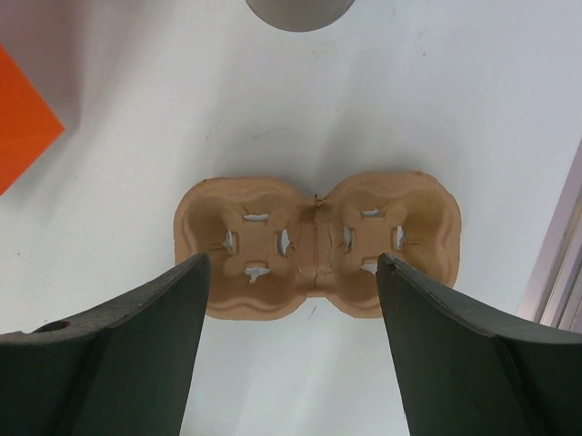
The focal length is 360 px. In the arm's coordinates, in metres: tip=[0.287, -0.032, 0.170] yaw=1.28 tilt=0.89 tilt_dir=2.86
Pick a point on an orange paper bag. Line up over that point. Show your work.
Orange paper bag: at (29, 126)
Going straight down, the gripper lands at: (297, 245)
Error right in the image ≈ -0.186 m
Error up in the image ≈ 0.084 m
Image right, in the arm's axes = (cos(yaw), sin(yaw)) = (cos(1.28), sin(1.28)) = (0.287, 0.958)
Image up, in the arm's axes = (-sin(yaw), cos(yaw)) = (-0.958, 0.287)
Move = error right × image right + error up × image up = -0.186 × (0.287, 0.958) + 0.084 × (-0.958, 0.287) = (-0.134, -0.154) m
Target = tip + move = (0.287, -0.032) + (-0.134, -0.154) = (0.153, -0.186) m
Distance to move = √((-0.134)² + (-0.154)²) = 0.204 m
Lined up before moving (within 0.02 m)? 0.204 ≥ 0.02, so no
